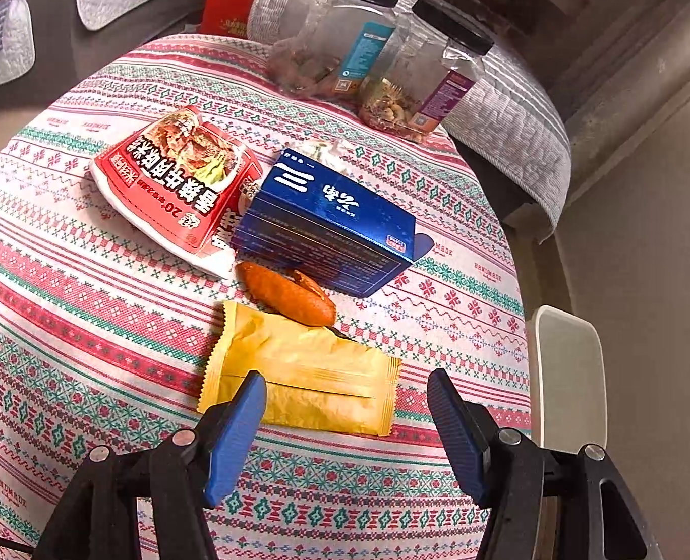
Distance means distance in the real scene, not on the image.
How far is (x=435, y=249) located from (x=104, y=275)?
0.923 feet

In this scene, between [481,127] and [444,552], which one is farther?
[481,127]

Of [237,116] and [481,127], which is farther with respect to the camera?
[481,127]

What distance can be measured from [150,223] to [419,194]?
25.3 centimetres

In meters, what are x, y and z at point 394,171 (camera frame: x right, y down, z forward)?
(0.050, -0.111, 0.299)

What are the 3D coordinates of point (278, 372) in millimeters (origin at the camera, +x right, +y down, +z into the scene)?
(-41, 56, 179)

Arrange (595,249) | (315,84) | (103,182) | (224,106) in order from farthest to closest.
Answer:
(595,249) → (315,84) → (224,106) → (103,182)

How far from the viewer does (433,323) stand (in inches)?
10.03

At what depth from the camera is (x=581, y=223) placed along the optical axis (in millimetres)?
691

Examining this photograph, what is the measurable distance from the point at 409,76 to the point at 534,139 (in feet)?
0.79

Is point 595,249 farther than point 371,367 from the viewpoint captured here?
Yes

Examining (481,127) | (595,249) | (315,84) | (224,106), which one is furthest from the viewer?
(595,249)

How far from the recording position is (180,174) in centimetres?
16.9

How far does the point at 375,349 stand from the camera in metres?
0.21

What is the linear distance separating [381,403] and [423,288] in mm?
109

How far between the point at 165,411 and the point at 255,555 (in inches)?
4.40

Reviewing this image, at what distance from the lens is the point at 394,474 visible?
0.19 m

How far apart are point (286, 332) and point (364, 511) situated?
0.14 metres

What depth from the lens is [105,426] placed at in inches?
5.23

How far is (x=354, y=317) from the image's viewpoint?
0.23m

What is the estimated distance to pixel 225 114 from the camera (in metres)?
0.26

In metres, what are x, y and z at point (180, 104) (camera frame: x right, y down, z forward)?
(-0.164, -0.179, 0.242)

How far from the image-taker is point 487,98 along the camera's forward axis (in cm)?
34.6
